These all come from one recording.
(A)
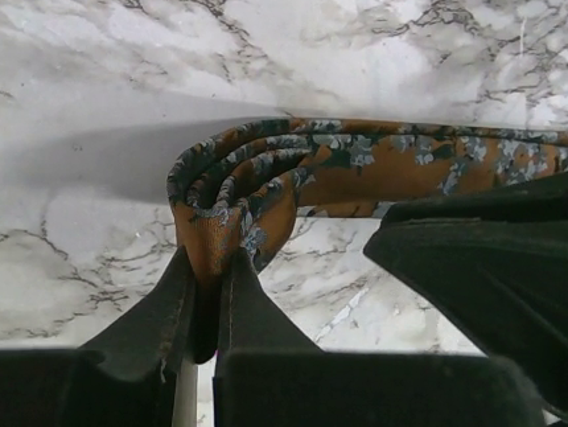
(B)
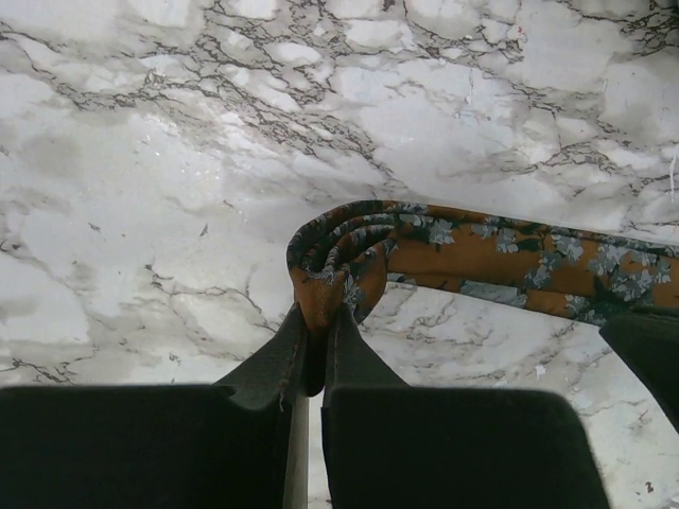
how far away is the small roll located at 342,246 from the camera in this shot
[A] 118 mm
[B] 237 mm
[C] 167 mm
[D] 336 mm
C
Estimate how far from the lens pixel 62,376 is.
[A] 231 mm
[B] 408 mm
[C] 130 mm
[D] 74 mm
A
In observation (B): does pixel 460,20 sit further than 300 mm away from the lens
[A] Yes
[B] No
B
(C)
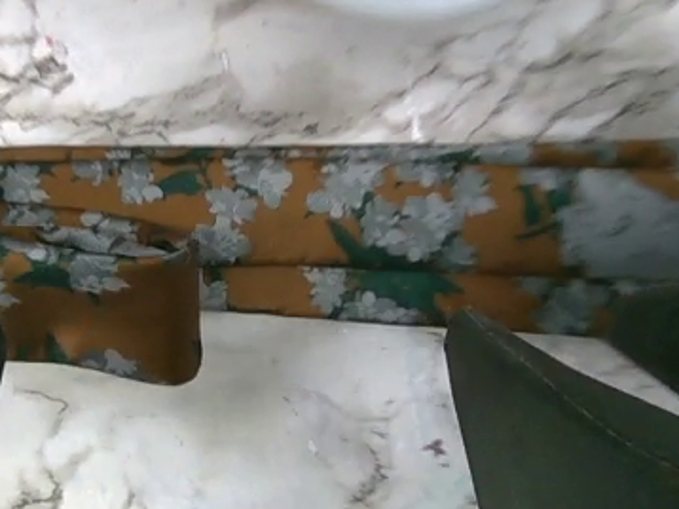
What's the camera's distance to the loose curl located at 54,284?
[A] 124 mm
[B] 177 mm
B
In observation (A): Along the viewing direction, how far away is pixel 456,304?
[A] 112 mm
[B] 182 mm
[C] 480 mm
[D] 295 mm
B
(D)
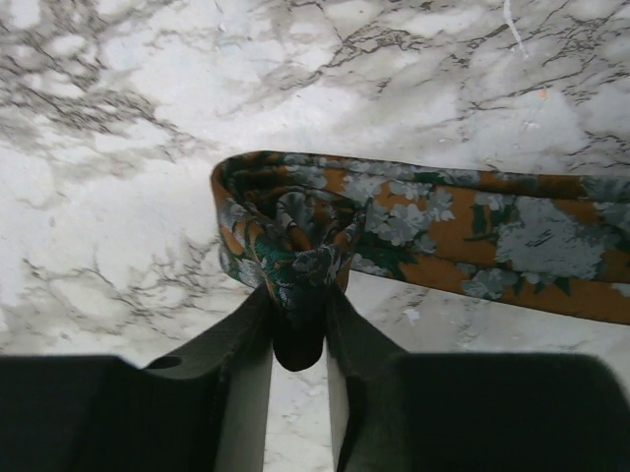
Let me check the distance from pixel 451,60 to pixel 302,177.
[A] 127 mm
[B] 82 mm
B
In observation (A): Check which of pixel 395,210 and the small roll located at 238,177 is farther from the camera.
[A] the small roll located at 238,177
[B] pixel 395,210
B
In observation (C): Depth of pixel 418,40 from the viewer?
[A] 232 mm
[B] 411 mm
A
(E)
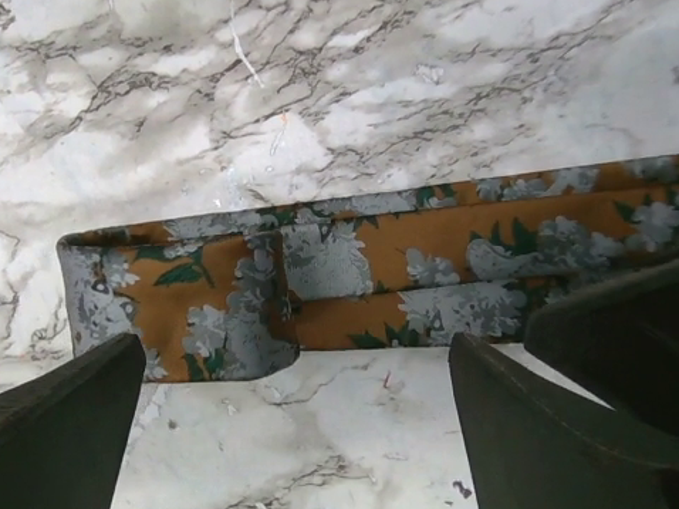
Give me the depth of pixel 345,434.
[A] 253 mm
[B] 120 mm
A
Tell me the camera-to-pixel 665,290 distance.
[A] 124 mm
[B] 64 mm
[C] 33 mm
A
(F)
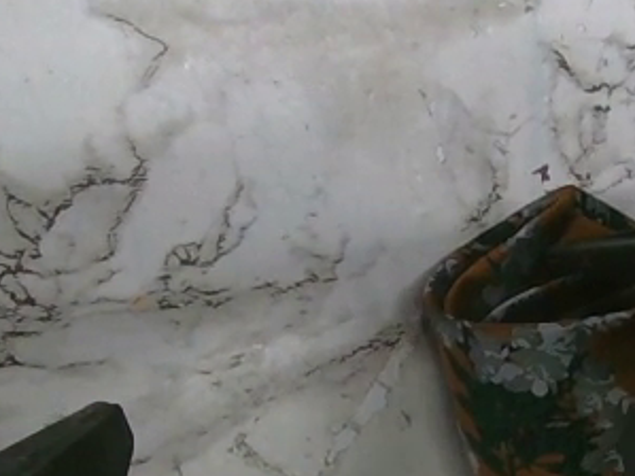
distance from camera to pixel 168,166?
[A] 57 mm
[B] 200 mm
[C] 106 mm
B
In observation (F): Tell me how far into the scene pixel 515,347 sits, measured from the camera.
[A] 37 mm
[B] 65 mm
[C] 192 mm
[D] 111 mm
C
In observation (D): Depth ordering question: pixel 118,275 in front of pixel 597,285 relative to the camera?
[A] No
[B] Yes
A
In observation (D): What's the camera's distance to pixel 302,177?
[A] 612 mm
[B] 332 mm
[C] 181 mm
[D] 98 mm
C
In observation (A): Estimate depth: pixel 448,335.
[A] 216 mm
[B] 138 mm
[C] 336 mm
C
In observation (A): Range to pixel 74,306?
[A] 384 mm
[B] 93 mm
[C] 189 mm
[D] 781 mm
C
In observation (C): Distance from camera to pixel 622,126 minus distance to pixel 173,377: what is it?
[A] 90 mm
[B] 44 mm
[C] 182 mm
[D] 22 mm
B
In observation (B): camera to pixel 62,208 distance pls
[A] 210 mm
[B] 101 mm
A
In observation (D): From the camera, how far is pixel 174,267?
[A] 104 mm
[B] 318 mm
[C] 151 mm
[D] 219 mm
D
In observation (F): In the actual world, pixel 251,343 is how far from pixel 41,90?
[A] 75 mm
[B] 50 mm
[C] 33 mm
A
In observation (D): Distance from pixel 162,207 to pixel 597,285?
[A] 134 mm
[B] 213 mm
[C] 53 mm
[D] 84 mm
B
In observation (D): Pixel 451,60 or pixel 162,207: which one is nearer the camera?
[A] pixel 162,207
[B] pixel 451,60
B
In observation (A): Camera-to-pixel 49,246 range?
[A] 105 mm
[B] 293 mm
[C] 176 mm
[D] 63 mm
C
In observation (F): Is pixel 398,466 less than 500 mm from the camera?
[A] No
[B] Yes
B
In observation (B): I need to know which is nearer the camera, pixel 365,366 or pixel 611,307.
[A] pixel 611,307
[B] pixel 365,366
B
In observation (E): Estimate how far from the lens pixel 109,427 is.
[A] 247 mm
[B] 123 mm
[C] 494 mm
B
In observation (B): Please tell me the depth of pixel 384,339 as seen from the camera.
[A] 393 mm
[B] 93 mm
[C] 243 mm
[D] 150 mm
C
